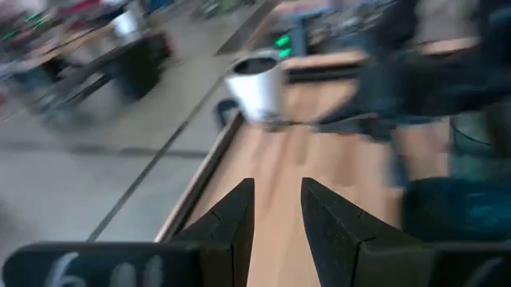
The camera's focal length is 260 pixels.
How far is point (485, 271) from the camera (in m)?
0.036
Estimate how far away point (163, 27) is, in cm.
582.0
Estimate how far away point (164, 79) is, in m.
3.801
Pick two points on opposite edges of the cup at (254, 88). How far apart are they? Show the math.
True size ≈ 16.6 cm
Edges: (252, 53), (256, 122)
Size in the image = √((256 - 252)² + (122 - 53)²) = 69 px
